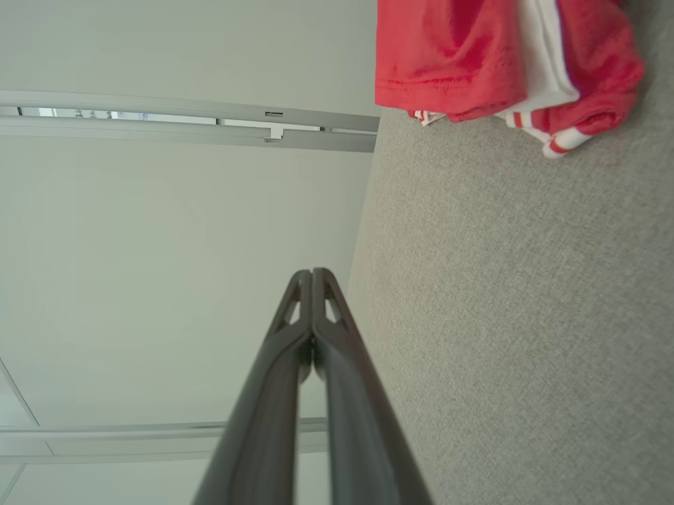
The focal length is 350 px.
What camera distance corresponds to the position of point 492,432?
21.4 cm

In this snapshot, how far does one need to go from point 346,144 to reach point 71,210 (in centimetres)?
63.7

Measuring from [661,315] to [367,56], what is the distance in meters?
0.67

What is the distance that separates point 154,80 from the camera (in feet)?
2.05

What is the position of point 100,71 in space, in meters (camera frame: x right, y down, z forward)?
(-0.443, -0.341, 0.598)

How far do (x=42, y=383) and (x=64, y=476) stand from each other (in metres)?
0.54

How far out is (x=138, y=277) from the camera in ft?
2.78

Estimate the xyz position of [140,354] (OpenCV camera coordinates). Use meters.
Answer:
(-0.594, 0.310, 0.993)

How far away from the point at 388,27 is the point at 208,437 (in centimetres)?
142.3

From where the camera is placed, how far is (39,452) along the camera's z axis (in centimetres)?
119.8

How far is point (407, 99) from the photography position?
0.741 feet

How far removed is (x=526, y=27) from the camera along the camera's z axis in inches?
5.60

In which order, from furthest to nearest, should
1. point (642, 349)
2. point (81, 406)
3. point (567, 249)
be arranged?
point (81, 406)
point (567, 249)
point (642, 349)

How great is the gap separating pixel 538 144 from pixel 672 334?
0.10m

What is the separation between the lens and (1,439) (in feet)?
3.72

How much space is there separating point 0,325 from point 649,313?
1.30 m

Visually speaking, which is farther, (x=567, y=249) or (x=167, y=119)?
(x=167, y=119)

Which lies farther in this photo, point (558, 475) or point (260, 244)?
point (260, 244)

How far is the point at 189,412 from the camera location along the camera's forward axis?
1156mm

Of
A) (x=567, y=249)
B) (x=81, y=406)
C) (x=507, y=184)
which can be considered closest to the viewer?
(x=567, y=249)

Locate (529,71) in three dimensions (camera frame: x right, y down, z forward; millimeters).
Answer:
(79, -74, 148)

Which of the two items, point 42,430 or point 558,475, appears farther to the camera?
point 42,430

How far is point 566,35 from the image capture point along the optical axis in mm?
140
